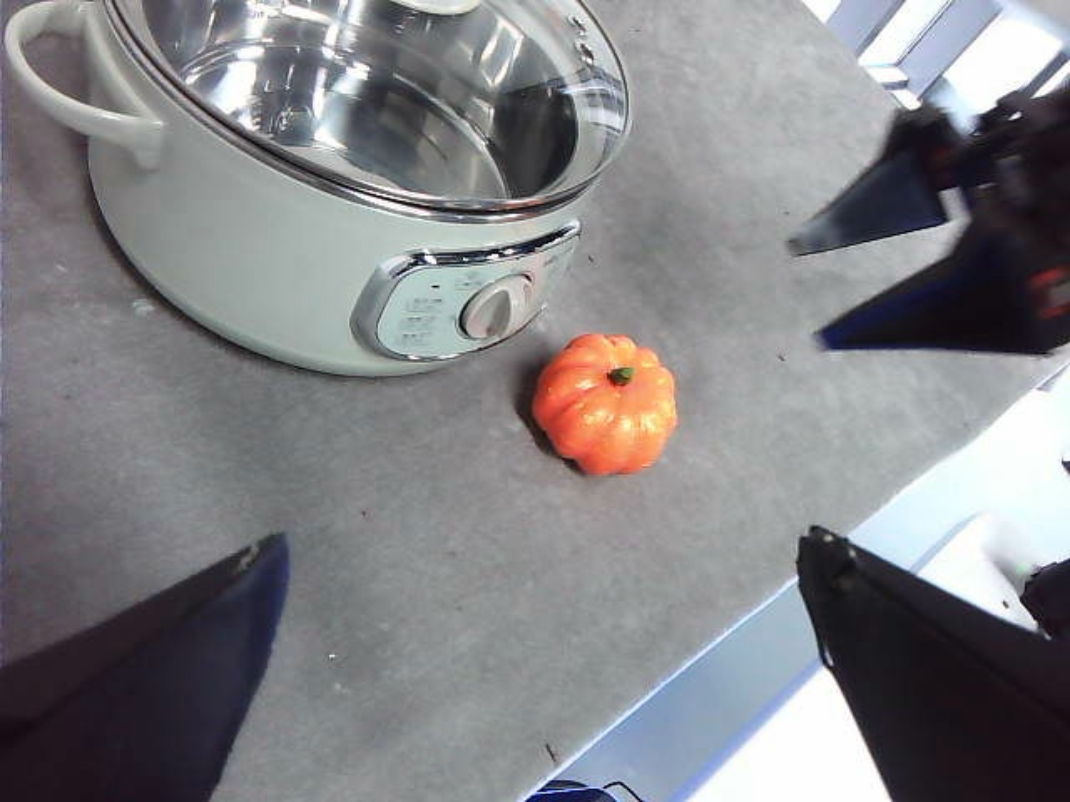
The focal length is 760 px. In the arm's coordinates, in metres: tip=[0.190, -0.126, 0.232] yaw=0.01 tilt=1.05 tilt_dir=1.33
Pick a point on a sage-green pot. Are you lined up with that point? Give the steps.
Sage-green pot: pixel (219, 251)
Going straight down, the gripper lands at: (325, 792)
Gap right in the image ~ -0.090 m
Gap up in the image ~ 0.192 m
Image right, in the arm's axes = (cos(yaw), sin(yaw)) = (cos(0.01), sin(0.01)) = (1.000, 0.010)
Image up, in the arm's axes = (-sin(yaw), cos(yaw)) = (-0.010, 1.000)
Move = gap right * image right + gap up * image up = -0.090 * (1.000, 0.010) + 0.192 * (-0.010, 1.000) = (-0.092, 0.191) m
Target = tip + move = (0.190, -0.126) + (-0.092, 0.191) = (0.098, 0.065) m
Distance to move = sqrt((-0.092)**2 + 0.191**2) = 0.212 m
Lined up (within 0.02 m)? 0.212 >= 0.02, so no
